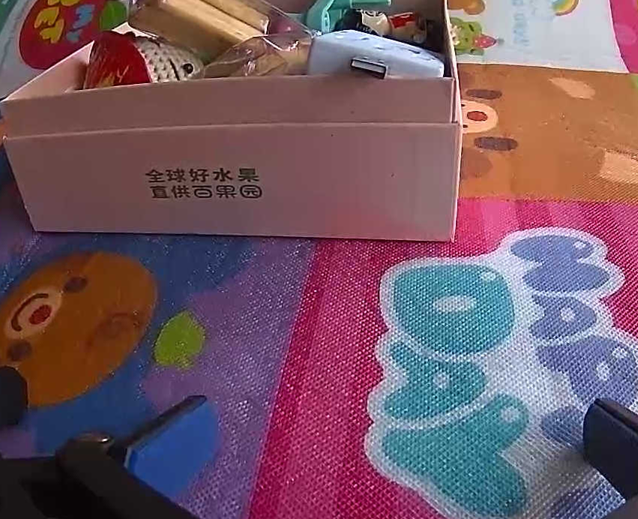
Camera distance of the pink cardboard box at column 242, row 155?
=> About 0.210 meters.
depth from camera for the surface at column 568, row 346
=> About 0.170 meters.
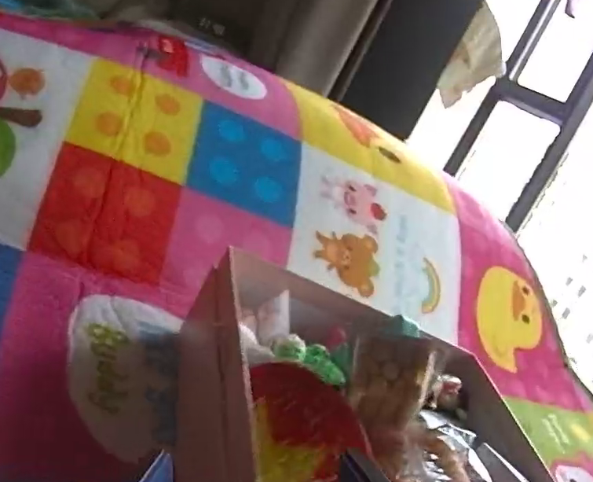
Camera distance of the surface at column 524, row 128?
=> About 3.032 meters.
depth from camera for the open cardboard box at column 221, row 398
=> About 0.230 meters.
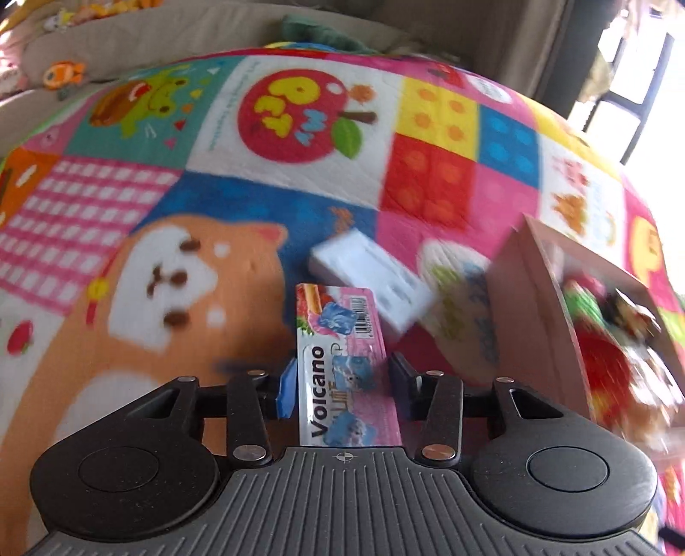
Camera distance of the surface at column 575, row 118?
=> About 2.310 meters.
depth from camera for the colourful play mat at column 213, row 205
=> About 0.252 meters.
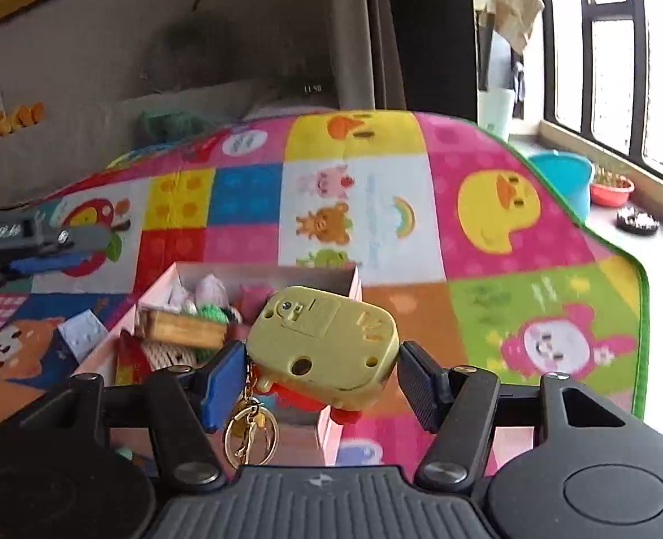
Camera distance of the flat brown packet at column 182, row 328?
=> About 0.299 meters.
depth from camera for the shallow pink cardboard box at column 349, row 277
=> About 0.395 meters.
